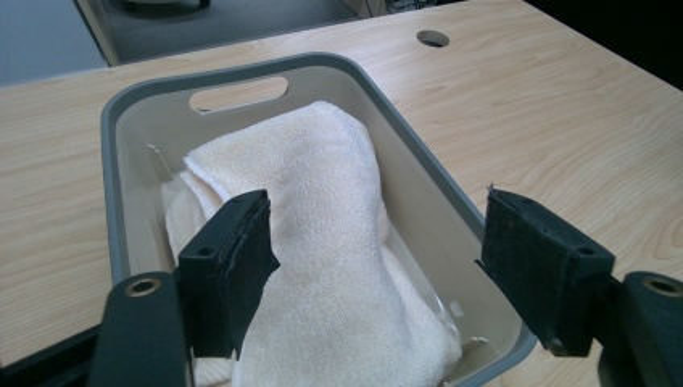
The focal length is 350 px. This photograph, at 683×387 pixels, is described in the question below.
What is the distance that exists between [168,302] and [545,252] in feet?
0.250

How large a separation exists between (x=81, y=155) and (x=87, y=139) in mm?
21

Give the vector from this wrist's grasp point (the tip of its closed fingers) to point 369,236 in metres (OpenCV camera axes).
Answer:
(0.005, 0.015, 0.073)

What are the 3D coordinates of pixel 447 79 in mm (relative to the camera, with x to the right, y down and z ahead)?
(135, -147, 449)

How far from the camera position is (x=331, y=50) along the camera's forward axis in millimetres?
469

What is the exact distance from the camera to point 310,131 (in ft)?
0.788

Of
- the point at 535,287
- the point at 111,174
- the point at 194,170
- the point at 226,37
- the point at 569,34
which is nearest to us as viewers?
the point at 535,287

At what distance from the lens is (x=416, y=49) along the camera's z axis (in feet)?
1.606

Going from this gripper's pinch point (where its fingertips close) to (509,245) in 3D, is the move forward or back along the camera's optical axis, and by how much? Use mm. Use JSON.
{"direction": "back", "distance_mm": 25}

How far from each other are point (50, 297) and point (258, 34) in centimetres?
154.7

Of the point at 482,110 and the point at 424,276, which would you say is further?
the point at 482,110

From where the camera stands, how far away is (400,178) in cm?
26.7

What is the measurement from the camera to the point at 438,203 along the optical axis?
23.3 cm

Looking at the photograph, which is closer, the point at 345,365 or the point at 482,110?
the point at 345,365

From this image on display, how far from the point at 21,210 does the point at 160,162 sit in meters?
0.116

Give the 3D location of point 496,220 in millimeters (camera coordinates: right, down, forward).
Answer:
(42, 7, 94)

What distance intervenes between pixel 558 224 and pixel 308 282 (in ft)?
0.388

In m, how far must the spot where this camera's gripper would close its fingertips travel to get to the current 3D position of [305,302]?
0.073

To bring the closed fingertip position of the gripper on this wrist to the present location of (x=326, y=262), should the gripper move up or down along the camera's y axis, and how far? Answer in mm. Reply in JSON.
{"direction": "down", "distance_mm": 26}

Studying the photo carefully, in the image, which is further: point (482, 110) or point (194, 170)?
point (482, 110)

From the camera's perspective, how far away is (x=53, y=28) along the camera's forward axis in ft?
3.580

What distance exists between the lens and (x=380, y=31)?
20.13 inches

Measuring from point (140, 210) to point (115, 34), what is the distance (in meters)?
1.636

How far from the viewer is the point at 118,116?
9.59 inches

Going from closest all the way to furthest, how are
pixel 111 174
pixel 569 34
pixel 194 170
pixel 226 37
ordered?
pixel 111 174, pixel 194 170, pixel 569 34, pixel 226 37

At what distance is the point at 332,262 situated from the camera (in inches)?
6.80

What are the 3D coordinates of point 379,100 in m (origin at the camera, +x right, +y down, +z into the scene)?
(0.029, -0.072, 0.270)
